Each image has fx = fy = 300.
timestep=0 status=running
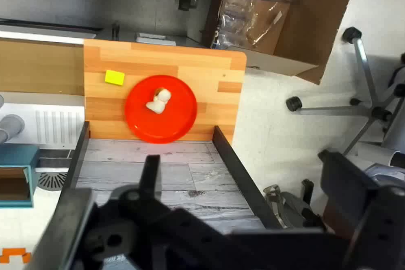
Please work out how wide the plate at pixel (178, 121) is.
Roughly 18.1 centimetres.
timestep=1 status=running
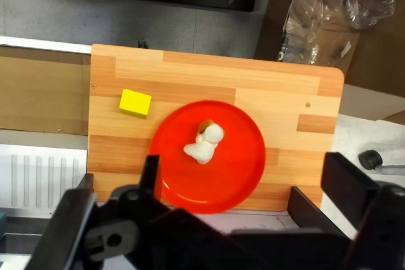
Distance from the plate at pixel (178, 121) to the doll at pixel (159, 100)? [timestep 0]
Roughly 8.8 centimetres.
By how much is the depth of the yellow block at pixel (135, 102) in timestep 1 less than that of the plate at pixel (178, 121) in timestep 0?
35.5 centimetres.
